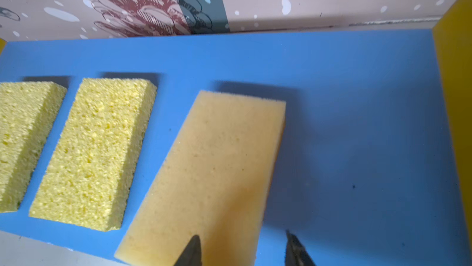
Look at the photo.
Query: Is the blue board seen at (365, 190) leftward or rightward of the gripper?
Result: Right
Query: Does the TCP fall short of the blue board seen at (365, 190) after 0.06 m along its heading?
Result: No
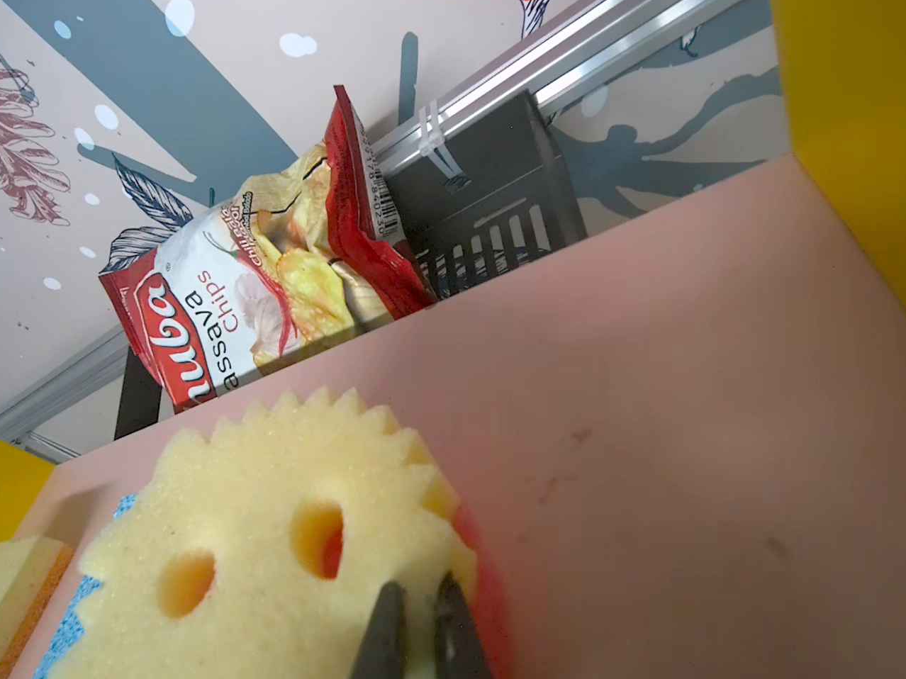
Query: Is the round smiley sponge seen at (226, 614) leftward or rightward of the gripper?
Result: Left
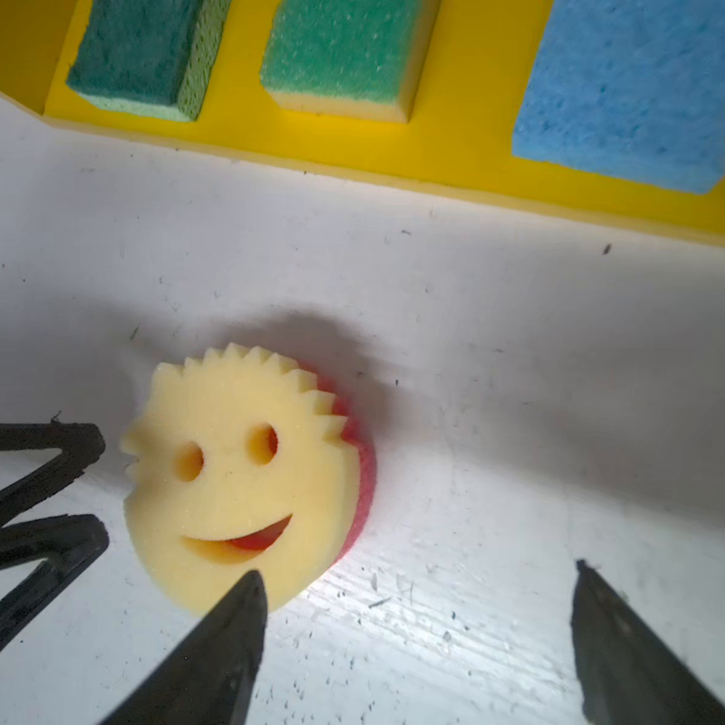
Query: Is the round smiley sponge seen at (250, 472) leftward or rightward of the gripper?
Result: Left
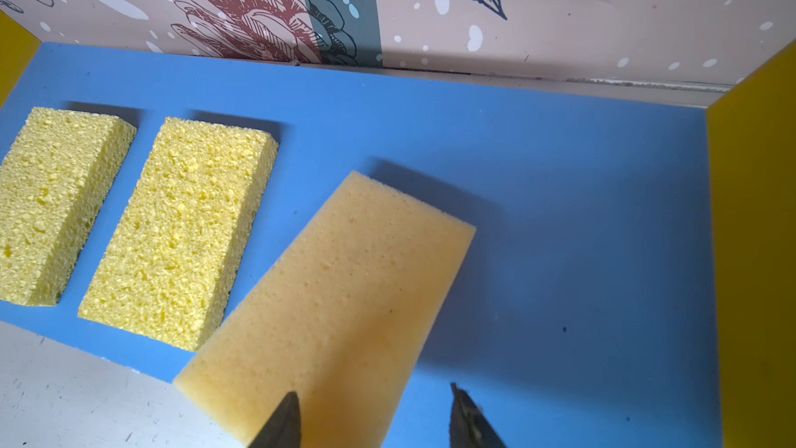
Query: Is the blue board seen at (573, 335) leftward or rightward of the gripper?
Result: Right
